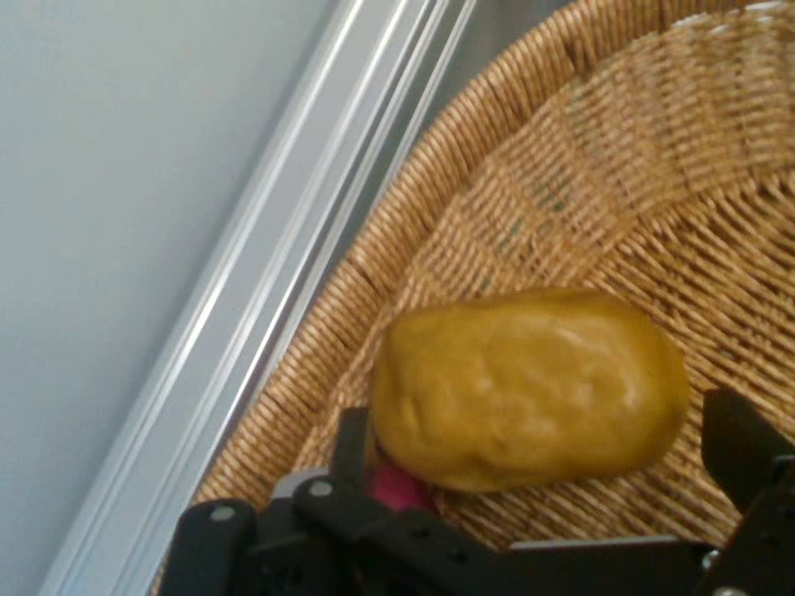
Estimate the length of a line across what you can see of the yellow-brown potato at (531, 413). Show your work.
Actual span ≈ 5.4 cm
Endpoints: (514, 293), (541, 484)
Apparent span = √((541 − 514)² + (484 − 293)²) = 193 px
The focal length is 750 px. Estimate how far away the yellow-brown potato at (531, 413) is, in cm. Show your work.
Depth = focal length × actual span / apparent span = 750 × 5.4 / 193 = 21.0 cm
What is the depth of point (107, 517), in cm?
41.6
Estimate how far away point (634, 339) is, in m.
0.203
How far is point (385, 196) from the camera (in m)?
0.230
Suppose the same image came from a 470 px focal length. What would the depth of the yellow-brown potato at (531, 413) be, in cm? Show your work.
Depth = focal length × actual span / apparent span = 470 × 5.4 / 193 = 13.2 cm
